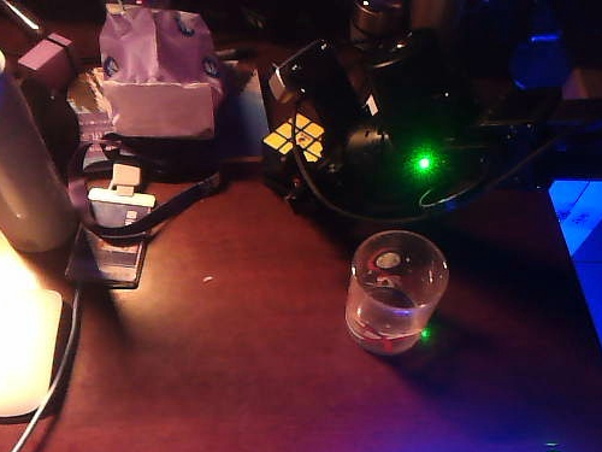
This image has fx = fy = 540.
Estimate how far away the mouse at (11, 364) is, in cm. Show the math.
Actual size: about 11.1 cm
Endpoints: (3, 417), (24, 290)
Apparent size = sqrt((24 - 3)^2 + (417 - 290)^2) = 129 px
Depth = focal length * actual size / apparent size = 540 * 11.1 / 129 = 46.5 cm
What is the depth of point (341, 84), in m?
0.489
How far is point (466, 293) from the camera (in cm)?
54.7
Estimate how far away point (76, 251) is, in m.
0.508
